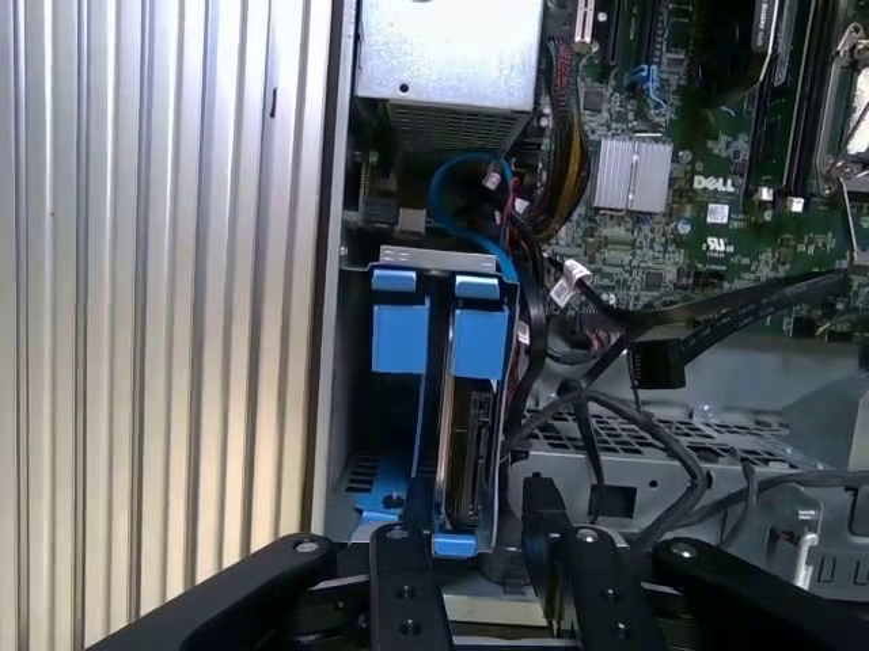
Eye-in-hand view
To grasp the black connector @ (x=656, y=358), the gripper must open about 14 mm.
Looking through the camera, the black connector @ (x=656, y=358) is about 151 mm away.
